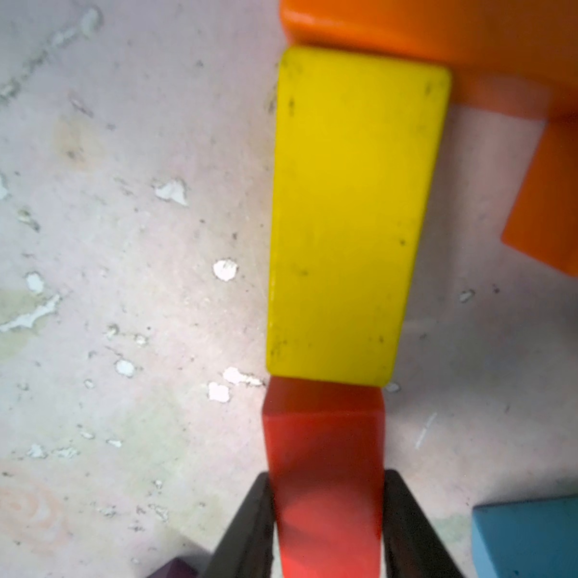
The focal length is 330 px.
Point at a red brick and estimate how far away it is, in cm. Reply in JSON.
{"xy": [323, 449], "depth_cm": 7.8}
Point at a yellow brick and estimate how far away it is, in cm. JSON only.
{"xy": [354, 214], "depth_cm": 6.2}
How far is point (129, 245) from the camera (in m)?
0.09
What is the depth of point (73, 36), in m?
0.07
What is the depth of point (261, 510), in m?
0.08
